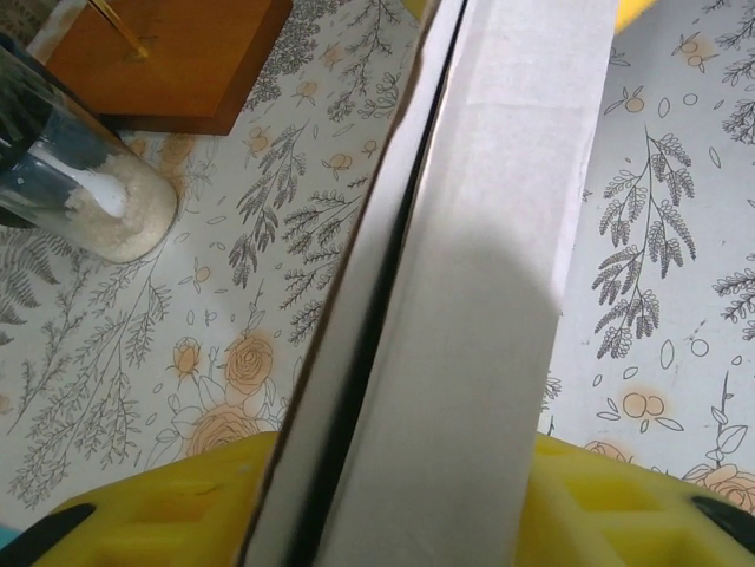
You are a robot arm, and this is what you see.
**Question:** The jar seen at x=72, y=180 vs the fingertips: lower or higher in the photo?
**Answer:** higher

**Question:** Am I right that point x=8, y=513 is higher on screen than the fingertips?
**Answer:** no

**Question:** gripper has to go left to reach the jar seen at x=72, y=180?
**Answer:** yes

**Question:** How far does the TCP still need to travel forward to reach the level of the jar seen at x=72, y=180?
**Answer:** 15.5 cm

